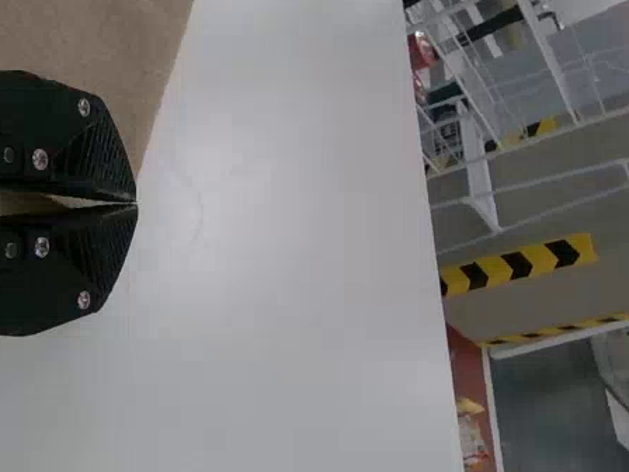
How far does the spot at pixel (507,135) lie from the point of view of this shot in m? Just the number. -> 2.52
How far is the spot at pixel (221,217) from where the picture was taken in m? Just the number. -> 0.38
how far away is the spot at pixel (239,100) from the camera in this shot
Give it in m. Just the number. -> 0.44
The spot at pixel (624,48) closer than the spot at pixel (539,453)? -> yes
the depth at the spot at pixel (310,6) in m? Just the number. -> 0.61
What depth does the camera see the spot at pixel (541,460) at in m? Just the number. -> 3.48
Measure the spot at pixel (624,48) to the spot at pixel (507,135), straight line. Give it in m. Just the number. -> 0.60
